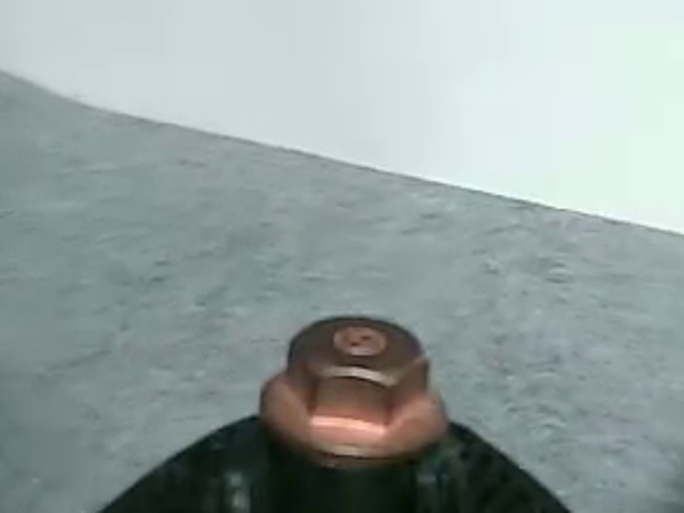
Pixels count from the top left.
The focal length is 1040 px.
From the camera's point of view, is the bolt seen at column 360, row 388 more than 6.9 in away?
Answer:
no
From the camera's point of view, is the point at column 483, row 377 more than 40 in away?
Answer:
no
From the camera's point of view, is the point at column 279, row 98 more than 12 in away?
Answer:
yes
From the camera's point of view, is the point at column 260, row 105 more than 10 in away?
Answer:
yes
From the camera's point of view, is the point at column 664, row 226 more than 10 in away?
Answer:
yes
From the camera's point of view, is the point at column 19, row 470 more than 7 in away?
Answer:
yes
